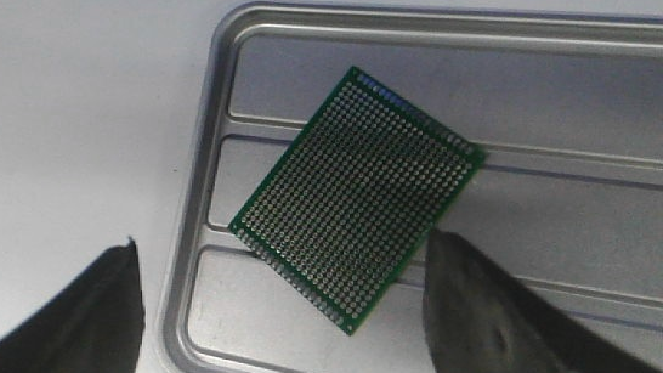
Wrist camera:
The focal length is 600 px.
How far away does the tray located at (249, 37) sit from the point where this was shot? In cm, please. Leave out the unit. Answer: 25.1
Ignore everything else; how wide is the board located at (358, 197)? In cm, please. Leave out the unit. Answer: 8.1
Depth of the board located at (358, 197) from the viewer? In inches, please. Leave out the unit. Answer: 8.8
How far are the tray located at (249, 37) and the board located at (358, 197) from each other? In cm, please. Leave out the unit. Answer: 8.1
